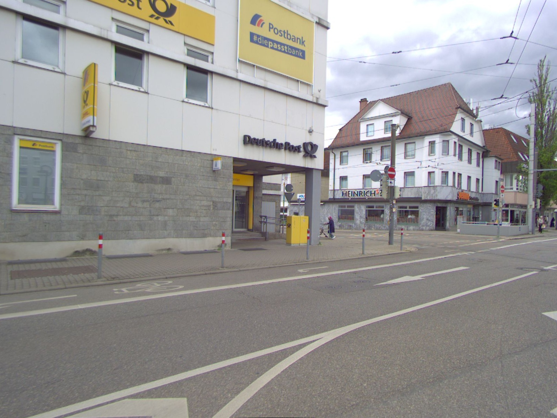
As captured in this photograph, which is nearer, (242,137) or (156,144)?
(156,144)

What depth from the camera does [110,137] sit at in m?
10.5

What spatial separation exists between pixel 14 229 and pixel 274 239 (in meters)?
10.8

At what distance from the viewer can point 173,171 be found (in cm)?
1172

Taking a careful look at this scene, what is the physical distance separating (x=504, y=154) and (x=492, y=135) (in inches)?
159

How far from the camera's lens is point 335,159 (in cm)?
4334

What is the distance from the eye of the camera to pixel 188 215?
475 inches

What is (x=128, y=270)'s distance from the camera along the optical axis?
8.23 metres

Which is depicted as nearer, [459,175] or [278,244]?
[278,244]

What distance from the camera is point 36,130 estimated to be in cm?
935

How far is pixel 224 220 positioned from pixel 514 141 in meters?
54.2

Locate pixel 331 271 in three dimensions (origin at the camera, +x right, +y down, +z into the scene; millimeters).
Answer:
(1417, 1587, 9079)

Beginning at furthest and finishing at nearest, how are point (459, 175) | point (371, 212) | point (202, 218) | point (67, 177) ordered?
point (371, 212)
point (459, 175)
point (202, 218)
point (67, 177)

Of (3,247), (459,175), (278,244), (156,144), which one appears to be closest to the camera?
(3,247)

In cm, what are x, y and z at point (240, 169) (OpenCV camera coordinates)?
(-201, -199, 1798)

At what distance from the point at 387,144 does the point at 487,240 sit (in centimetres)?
2011

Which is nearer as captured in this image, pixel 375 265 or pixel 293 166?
pixel 375 265

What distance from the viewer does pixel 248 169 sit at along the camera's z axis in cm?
1771

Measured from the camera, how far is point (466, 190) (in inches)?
1528

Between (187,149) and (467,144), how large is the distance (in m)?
36.6

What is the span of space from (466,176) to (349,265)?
35.4 m

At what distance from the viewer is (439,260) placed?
11.6 metres

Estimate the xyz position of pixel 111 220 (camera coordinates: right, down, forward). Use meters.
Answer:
(-5.14, 0.35, 10.53)
